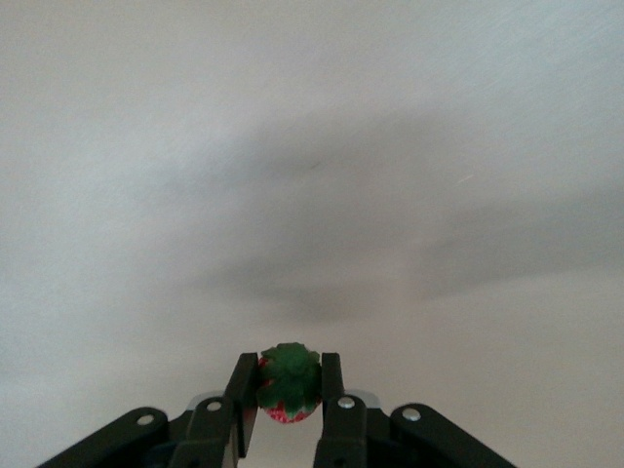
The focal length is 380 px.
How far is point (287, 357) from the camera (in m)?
0.153
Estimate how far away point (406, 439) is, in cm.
10.2
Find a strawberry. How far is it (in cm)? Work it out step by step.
Position in the image: (289, 392)
Opposite edges: (289, 343), (289, 422)
Apparent span = 422 - 343 = 79 px
Actual span ~ 3.0 cm
Depth = focal length * actual span / apparent span = 380 * 3.0 / 79 = 14.4 cm
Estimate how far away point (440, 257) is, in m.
0.235
